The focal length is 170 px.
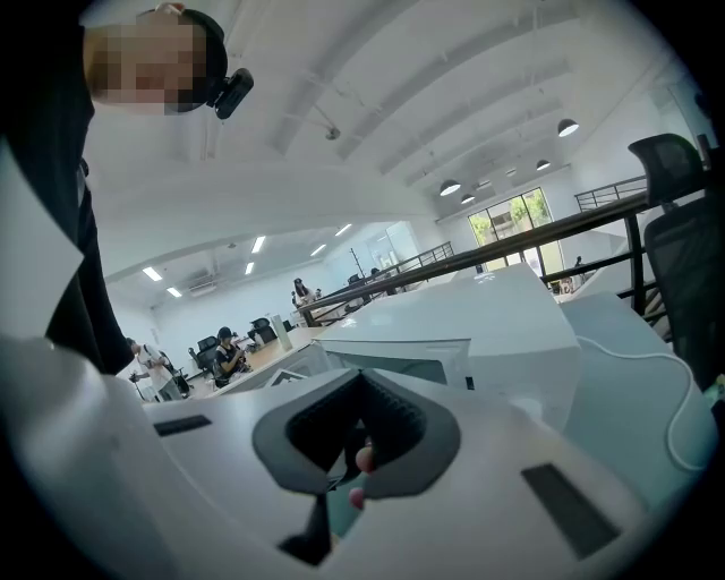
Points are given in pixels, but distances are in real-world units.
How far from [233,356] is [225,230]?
1724 millimetres

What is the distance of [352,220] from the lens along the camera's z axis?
11.792ft

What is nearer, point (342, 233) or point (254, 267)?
point (254, 267)

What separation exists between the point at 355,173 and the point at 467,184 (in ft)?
12.992

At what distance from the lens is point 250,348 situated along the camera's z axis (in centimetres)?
180.2

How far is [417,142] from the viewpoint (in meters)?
3.349

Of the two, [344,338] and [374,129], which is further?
[374,129]

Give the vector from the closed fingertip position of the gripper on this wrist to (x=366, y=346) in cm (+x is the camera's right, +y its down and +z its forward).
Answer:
(1.2, 4.4, 16.4)

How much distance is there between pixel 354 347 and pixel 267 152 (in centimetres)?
359.8

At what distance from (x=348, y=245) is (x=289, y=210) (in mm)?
2865

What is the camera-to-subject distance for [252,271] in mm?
4497

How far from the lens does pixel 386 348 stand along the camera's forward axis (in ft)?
0.792

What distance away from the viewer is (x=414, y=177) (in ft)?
15.575

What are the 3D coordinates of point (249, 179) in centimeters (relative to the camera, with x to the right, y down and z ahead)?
(-178.6, -168.1, 214.7)

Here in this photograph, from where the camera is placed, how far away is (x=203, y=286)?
3.943 meters

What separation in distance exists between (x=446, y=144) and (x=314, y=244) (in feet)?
15.718

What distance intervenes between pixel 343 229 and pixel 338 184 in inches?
75.73

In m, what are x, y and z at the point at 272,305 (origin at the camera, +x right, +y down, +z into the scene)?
(-2.731, 0.566, 4.777)

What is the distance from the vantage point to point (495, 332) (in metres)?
0.140

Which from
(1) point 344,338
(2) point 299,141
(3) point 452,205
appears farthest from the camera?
(3) point 452,205

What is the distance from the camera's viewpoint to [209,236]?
1.695 metres

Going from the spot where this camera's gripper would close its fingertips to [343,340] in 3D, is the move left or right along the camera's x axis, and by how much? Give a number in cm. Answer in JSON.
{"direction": "left", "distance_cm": 3.0}

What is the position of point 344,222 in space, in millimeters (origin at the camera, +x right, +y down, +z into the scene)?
(-391, -1344, 3467)

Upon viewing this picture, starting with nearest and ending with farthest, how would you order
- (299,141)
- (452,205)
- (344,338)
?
(344,338)
(299,141)
(452,205)

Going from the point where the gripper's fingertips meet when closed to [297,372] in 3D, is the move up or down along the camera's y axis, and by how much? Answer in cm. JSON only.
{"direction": "down", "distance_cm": 13.6}

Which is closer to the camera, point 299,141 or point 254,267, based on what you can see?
point 299,141

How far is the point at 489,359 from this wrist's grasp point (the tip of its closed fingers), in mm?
117
